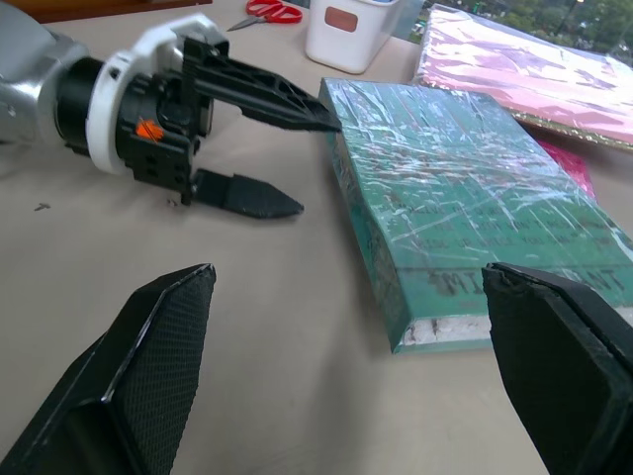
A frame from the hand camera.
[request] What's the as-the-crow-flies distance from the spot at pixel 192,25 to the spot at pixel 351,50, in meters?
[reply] 0.305 m
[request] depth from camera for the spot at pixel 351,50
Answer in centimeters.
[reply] 48.4 cm
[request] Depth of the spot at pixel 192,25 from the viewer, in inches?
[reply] 8.9 in
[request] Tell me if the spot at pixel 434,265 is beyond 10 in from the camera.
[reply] No
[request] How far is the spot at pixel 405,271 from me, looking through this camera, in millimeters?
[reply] 190 mm
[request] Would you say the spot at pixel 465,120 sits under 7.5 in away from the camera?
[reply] No
